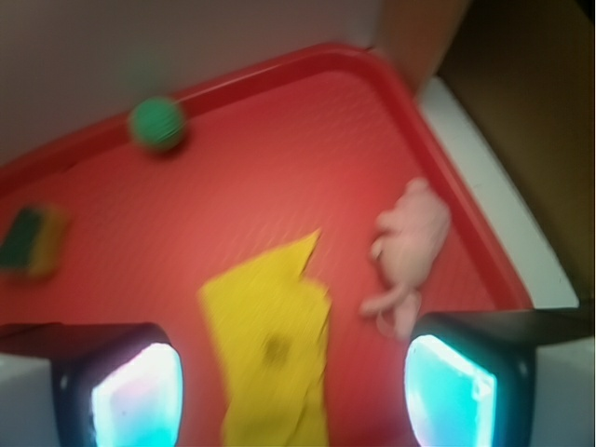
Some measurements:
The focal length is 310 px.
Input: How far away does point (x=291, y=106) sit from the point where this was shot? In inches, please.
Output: About 10.4 inches.
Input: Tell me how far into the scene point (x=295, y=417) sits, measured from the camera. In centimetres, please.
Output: About 18.1 centimetres.
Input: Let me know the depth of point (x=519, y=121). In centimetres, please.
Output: About 20.7 centimetres.
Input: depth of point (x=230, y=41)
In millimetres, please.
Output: About 236 millimetres.
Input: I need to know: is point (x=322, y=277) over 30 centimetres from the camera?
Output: No.
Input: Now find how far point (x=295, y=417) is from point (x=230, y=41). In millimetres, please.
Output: About 272 millimetres.
